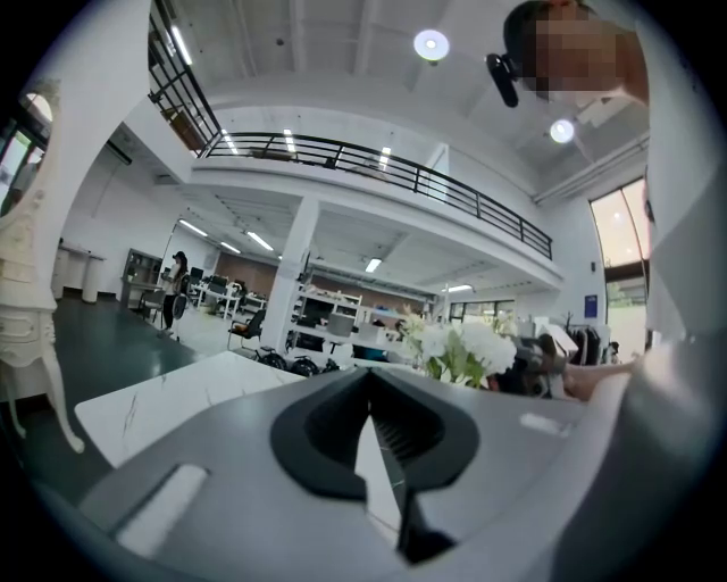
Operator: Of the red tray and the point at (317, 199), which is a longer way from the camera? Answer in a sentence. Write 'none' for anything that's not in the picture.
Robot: none
Operator: Given the point at (255, 322) and the point at (504, 180), return the one closer to the camera. Tell me briefly.
Robot: The point at (255, 322), I think.
Operator: At which pixel can you see the flowers, and how far away, in meters? Write 'none' for anything that's not in the picture.
Robot: (466, 348), 0.19m
Operator: farther from camera: the point at (499, 294) or the point at (373, 244)? Answer in a sentence.
Robot: The point at (499, 294) sits farther back.
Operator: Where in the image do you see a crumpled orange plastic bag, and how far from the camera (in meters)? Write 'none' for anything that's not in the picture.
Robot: none
